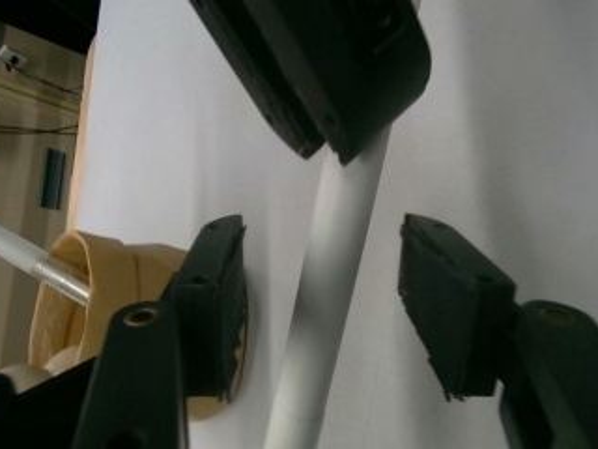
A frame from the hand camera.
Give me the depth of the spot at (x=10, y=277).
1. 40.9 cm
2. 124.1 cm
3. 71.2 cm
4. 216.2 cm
2
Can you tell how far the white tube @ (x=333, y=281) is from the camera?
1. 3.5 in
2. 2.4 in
1
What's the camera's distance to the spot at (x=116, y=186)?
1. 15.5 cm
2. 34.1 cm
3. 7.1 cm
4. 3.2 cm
2
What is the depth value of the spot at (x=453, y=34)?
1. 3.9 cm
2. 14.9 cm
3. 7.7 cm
2
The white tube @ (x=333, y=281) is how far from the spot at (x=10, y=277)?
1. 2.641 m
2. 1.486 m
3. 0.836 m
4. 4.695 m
2
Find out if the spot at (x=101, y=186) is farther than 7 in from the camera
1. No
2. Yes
2
